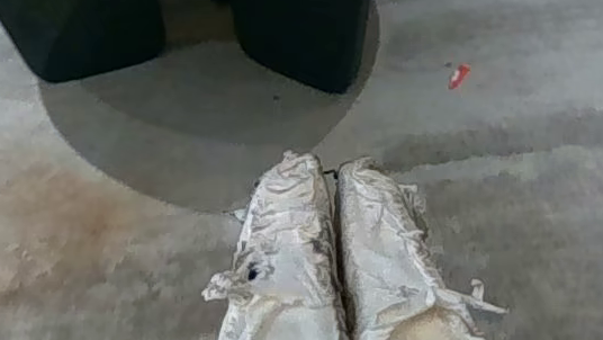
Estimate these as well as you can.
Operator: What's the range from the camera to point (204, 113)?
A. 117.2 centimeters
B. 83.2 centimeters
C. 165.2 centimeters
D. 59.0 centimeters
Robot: A
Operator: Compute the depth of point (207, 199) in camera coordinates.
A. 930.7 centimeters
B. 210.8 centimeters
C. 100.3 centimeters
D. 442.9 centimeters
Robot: C
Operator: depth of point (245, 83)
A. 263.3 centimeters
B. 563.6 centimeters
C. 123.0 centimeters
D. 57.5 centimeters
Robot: C
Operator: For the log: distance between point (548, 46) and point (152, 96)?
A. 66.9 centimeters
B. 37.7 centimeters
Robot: A
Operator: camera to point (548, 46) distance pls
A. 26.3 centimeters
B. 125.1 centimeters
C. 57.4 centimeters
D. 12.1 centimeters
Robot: B
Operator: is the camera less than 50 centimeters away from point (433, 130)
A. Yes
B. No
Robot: B
